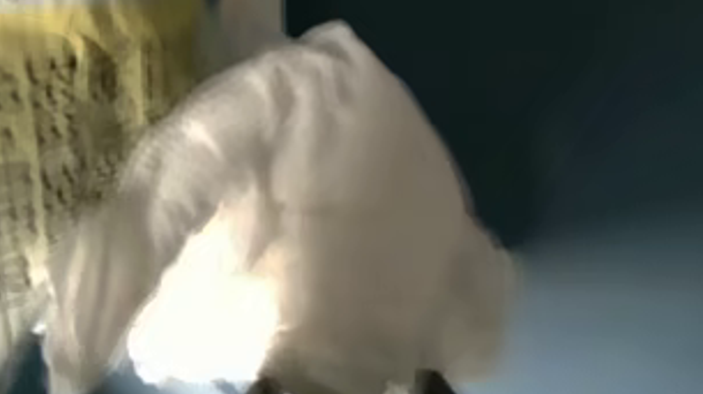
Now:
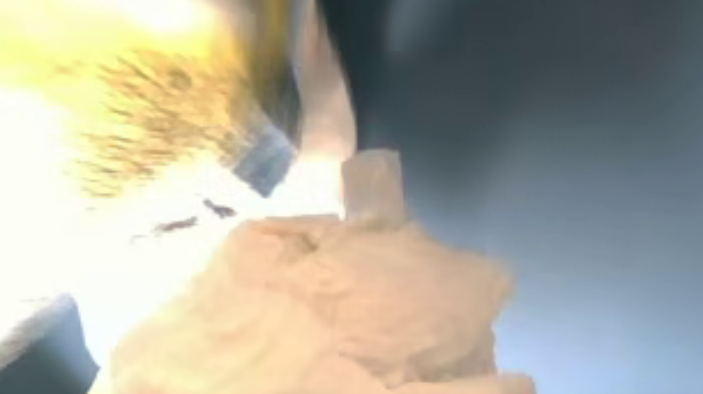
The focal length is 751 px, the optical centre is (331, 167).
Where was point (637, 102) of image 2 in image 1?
out of view
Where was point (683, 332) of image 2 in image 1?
out of view
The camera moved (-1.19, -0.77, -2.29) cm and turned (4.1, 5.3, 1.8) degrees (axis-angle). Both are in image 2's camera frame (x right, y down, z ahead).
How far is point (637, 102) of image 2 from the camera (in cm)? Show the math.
Match in image 1: out of view, so can't triangulate
Depth ≈ 12.6 cm
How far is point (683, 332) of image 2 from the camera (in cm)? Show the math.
Match in image 1: out of view, so can't triangulate
Depth ≈ 13.4 cm
